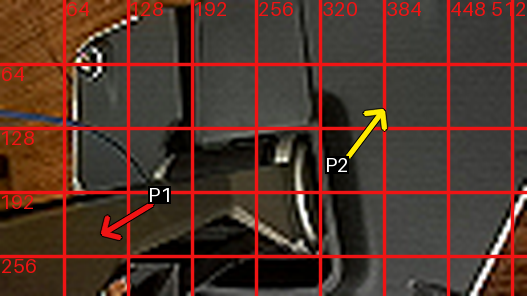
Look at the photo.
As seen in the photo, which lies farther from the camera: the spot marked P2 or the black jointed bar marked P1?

Probably the spot marked P2.

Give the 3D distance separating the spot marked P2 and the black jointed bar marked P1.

Close to 32.4 centimeters.

